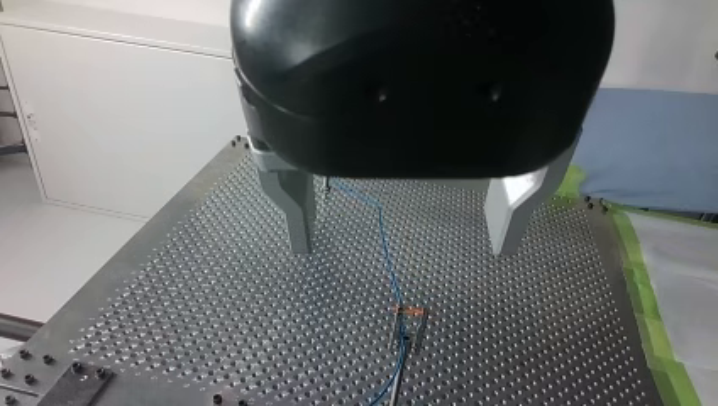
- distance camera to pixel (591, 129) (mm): 1299
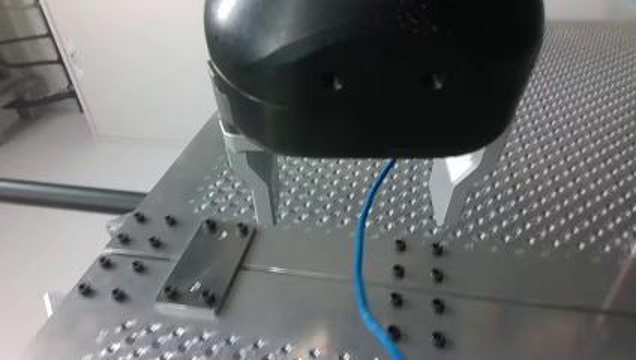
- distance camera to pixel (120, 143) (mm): 1902
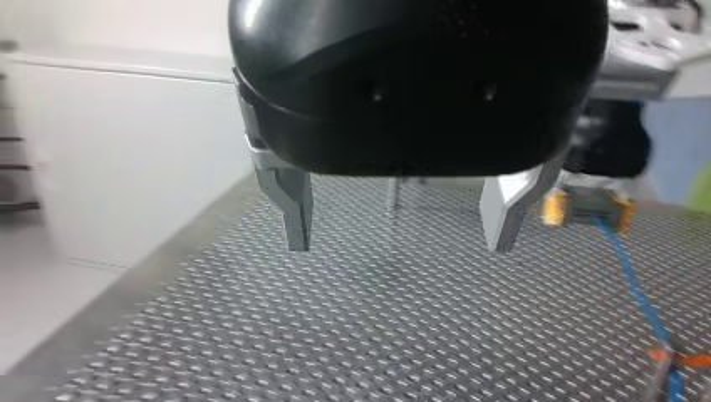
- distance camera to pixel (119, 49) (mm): 1616
